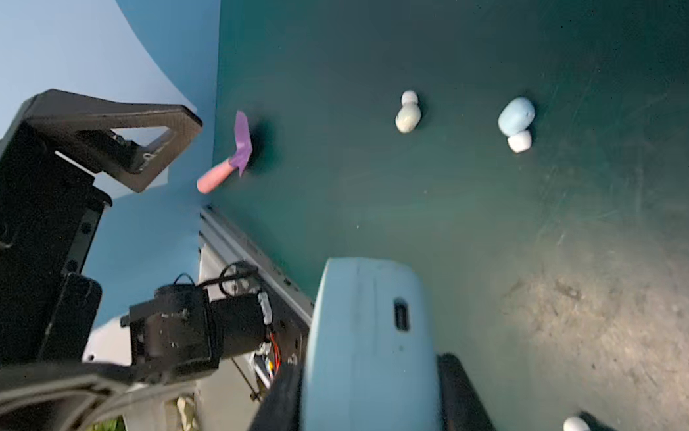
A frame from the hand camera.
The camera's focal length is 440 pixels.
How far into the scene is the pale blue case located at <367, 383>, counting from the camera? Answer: 8.3 cm
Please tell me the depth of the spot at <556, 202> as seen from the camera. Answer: 23.6 cm
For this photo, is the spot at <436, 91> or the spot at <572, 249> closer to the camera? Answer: the spot at <572, 249>
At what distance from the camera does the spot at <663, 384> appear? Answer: 20.6 cm
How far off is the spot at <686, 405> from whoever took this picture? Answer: 20.0 cm
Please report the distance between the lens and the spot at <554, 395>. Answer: 25.2 cm
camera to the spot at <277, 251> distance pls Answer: 53.2 cm
